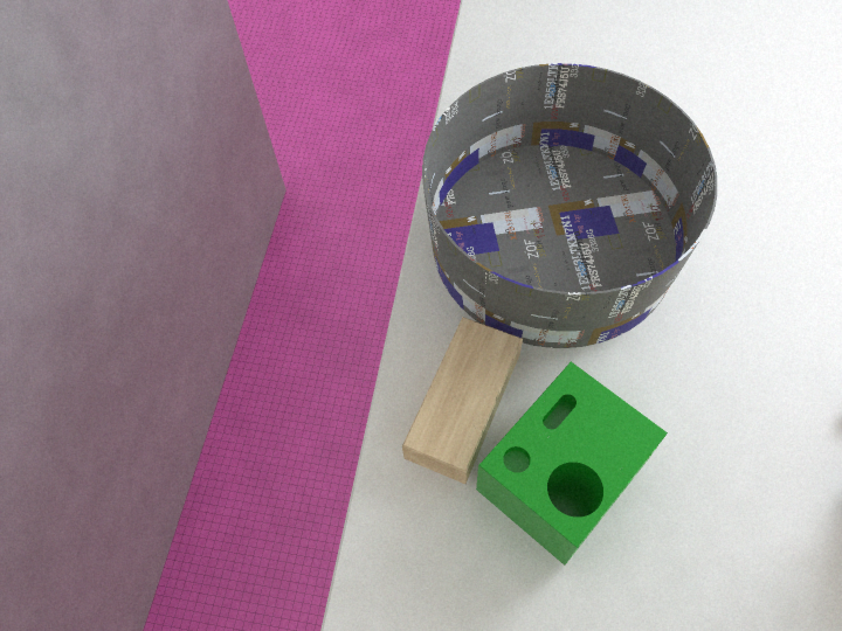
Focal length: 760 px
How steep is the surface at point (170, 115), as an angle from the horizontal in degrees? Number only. 90
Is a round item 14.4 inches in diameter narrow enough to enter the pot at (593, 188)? nope
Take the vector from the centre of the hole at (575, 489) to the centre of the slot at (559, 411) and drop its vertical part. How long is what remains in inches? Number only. 2.1
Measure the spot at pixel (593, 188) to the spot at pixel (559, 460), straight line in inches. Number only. 10.9
